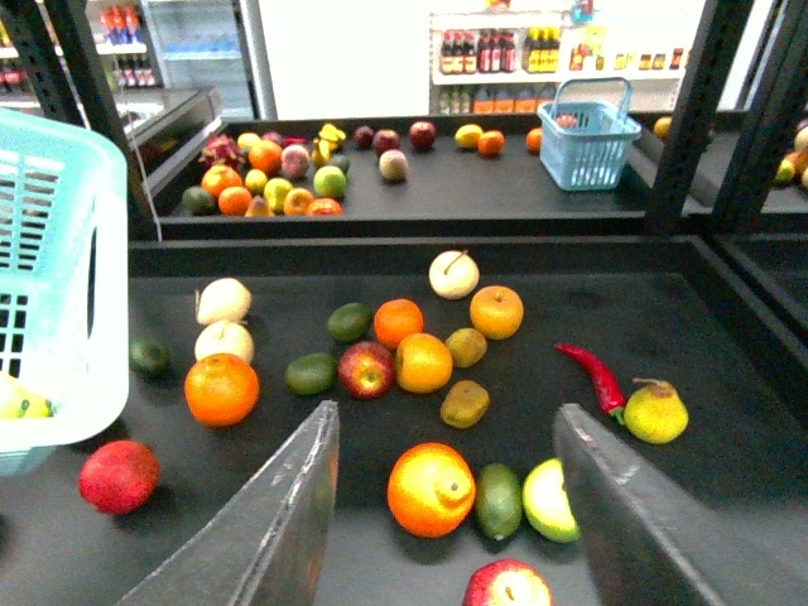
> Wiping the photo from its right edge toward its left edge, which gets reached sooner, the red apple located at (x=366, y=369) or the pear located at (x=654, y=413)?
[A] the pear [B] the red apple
A
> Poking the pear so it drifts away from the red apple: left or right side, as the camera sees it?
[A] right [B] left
B
